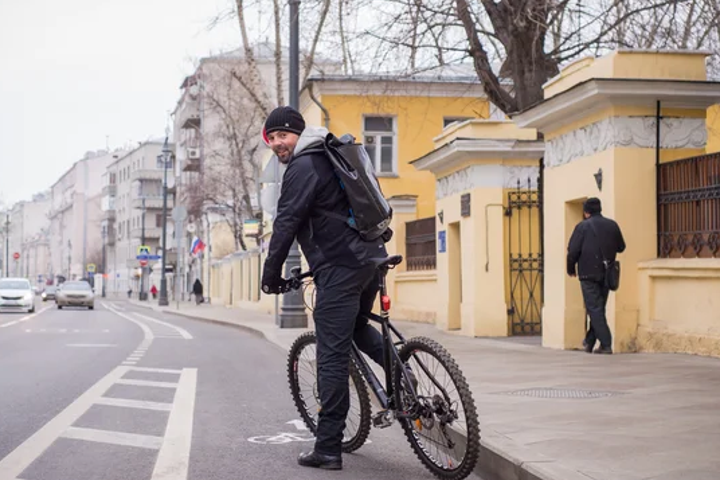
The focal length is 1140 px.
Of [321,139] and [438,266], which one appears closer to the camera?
[321,139]

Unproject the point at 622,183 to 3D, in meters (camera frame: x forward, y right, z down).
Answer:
(14.25, 3.29, -0.71)

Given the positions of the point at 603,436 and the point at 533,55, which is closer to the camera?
the point at 603,436

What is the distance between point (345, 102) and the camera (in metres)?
36.0

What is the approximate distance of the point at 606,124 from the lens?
14.5m

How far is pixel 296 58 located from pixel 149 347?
7561 millimetres

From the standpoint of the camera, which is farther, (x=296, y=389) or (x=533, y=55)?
(x=533, y=55)

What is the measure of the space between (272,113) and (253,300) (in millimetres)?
43019

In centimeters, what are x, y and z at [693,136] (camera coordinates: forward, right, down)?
(1465, 429, -133)

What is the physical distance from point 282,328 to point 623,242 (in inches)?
470

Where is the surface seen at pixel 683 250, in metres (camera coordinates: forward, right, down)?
(13.63, 3.87, 0.13)

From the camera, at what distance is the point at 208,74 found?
67.7 meters

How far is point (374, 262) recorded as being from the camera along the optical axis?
6.34 meters

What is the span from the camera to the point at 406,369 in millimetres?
6344

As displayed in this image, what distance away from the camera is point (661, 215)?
561 inches

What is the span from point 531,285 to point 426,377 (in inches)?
543

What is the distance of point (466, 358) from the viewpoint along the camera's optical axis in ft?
45.7

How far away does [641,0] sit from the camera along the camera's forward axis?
18082 mm

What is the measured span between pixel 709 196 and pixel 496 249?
7.03 meters

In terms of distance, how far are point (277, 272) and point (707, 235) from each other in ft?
25.6

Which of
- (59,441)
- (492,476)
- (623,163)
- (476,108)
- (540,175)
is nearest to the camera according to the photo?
(492,476)

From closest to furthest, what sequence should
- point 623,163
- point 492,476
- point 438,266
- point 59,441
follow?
point 492,476 → point 59,441 → point 623,163 → point 438,266

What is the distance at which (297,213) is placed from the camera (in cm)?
631
